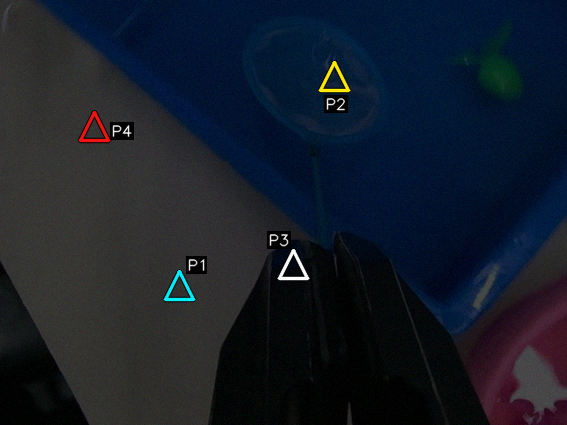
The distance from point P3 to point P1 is 0.160 m.
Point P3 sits 0.074 m from the camera.
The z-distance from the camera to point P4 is 0.262 m.
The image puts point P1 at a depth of 0.220 m.
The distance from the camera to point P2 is 0.197 m.
